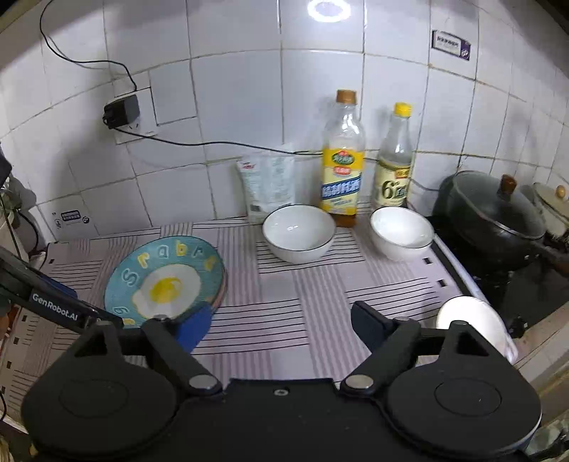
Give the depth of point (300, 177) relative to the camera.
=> Its depth is about 52.7 centimeters.
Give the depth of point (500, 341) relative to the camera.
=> Its depth is about 25.1 centimeters.
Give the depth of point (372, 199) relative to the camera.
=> Its depth is about 52.3 centimeters.
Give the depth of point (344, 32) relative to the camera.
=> Its depth is about 33.9 centimeters.
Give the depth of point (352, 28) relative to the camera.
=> Its depth is about 33.4 centimeters.
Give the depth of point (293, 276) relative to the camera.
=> Its depth is about 42.9 centimeters.
